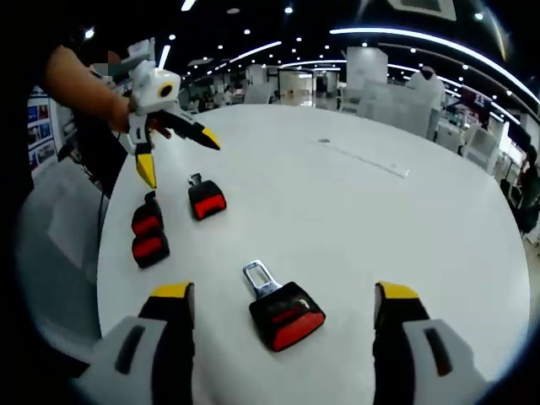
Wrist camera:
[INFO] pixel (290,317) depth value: 0.11 m.
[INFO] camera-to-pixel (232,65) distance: 4.77 m.
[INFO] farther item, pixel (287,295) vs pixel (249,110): Pixel (249,110).
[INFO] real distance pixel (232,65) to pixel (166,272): 7.05 m.
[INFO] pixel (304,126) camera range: 0.64 m.
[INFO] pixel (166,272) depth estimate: 0.17 m.
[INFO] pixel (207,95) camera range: 4.80 m.
